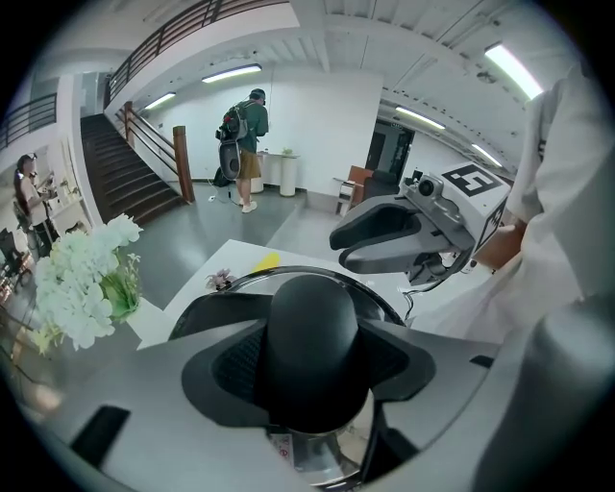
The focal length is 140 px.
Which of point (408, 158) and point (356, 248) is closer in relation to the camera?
point (356, 248)

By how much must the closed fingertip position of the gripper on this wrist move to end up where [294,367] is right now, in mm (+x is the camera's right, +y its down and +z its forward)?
(-17, 18, -38)

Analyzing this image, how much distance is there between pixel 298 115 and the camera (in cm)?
212.7

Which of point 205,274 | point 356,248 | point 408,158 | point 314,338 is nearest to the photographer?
point 314,338

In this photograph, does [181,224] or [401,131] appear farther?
[401,131]

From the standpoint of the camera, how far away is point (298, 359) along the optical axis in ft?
0.245

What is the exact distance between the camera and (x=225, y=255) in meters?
0.558

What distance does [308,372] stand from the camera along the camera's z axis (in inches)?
2.77

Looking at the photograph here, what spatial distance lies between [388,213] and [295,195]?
2.819m

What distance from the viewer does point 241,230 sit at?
1620 mm

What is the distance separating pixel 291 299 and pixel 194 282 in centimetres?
51.4

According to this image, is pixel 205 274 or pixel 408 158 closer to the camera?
pixel 205 274

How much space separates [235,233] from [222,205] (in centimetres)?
93.1

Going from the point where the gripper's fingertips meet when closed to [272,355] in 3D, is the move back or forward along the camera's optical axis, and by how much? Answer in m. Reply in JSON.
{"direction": "back", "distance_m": 0.028}

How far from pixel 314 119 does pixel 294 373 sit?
319.7 centimetres

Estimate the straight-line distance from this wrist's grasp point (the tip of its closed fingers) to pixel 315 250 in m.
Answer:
1.810

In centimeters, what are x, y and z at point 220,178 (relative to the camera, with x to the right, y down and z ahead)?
(-204.2, -160.5, 281.7)

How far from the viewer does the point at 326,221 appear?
102.30 inches

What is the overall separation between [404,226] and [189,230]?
82.47 inches

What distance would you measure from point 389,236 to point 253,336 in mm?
139

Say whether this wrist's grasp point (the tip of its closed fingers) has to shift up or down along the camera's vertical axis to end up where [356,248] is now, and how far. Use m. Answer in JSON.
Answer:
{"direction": "up", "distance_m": 0.053}

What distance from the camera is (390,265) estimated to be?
12.2 cm

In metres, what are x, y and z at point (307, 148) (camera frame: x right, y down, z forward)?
(-0.043, -1.923, 2.465)

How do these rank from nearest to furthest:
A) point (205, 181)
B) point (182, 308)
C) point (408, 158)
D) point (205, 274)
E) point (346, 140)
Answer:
point (182, 308) < point (205, 274) < point (346, 140) < point (205, 181) < point (408, 158)

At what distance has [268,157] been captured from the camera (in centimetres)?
260.3

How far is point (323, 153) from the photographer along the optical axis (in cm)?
248.1

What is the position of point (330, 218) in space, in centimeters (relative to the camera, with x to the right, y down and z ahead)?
(37.8, -57.0, 271.5)
